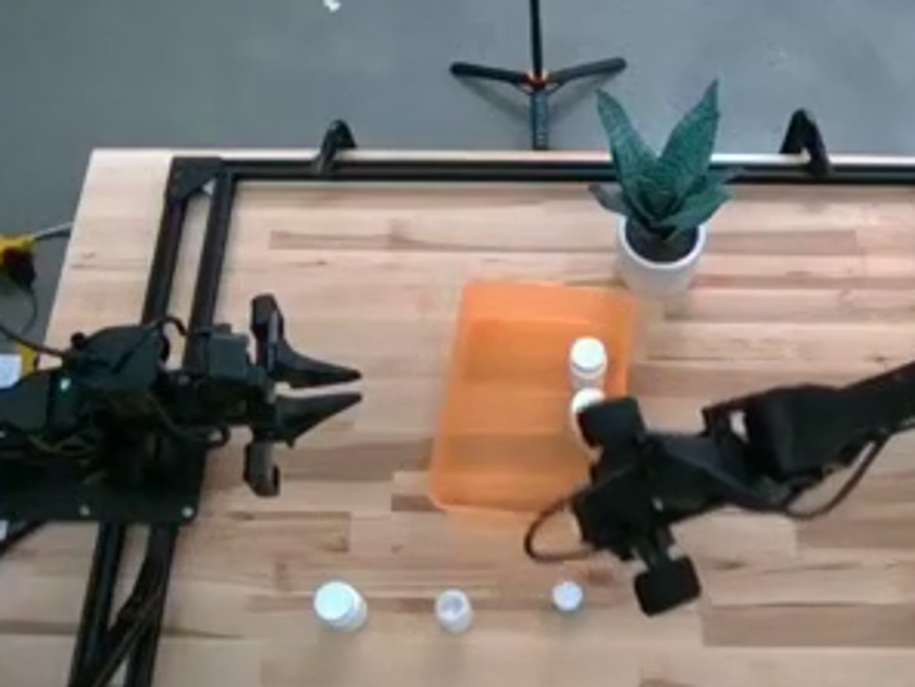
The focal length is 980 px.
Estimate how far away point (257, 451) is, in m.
0.836
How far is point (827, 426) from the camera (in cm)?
71.1
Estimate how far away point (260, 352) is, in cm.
89.1
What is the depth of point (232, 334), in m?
0.843
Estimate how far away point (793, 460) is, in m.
0.713
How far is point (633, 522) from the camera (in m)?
0.790
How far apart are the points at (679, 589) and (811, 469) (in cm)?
18.2
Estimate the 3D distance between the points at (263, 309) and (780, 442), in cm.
47.8
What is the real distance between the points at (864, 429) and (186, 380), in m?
0.572
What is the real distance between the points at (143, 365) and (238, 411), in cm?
9.3
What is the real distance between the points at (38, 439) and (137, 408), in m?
0.109
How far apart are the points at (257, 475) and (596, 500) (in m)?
0.287
